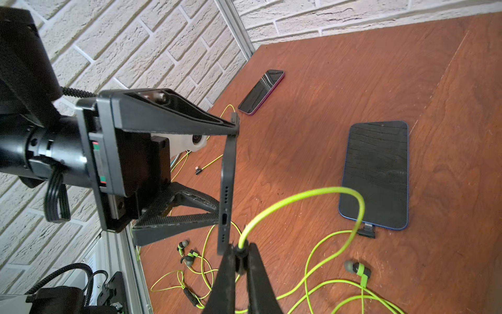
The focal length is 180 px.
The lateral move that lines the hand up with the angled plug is 14.7 cm right.
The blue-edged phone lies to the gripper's right.
